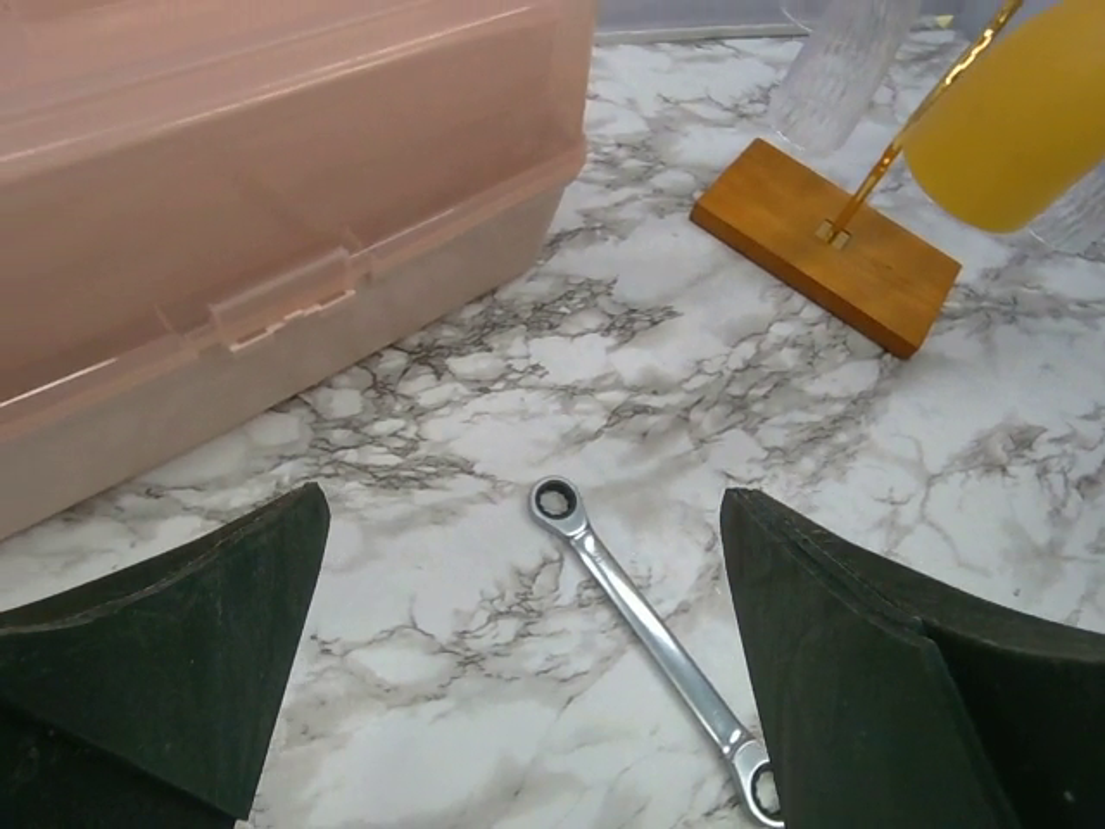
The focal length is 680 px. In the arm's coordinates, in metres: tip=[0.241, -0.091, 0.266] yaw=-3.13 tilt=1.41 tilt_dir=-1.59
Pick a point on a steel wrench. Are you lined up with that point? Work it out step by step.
Steel wrench: pixel (558, 510)
Going straight down, the gripper lands at: (462, 690)
Offset right in the picture ≈ 0.052 m
Offset up in the picture ≈ 0.106 m
Picture right, in the arm's axes = (cos(yaw), sin(yaw)) = (cos(-3.13), sin(-3.13)) = (-1.000, -0.012)
Picture up, in the arm's axes = (-sin(yaw), cos(yaw)) = (0.012, -1.000)
Move = offset right × picture right + offset up × picture up = 0.052 × (-1.000, -0.012) + 0.106 × (0.012, -1.000) = (-0.051, -0.107) m
Goal = tip + move = (0.241, -0.091) + (-0.051, -0.107) = (0.190, -0.198) m
Distance to move = √((-0.051)² + (-0.107)²) = 0.119 m
Lined up (within 0.02 m)? 0.119 ≥ 0.02, so no
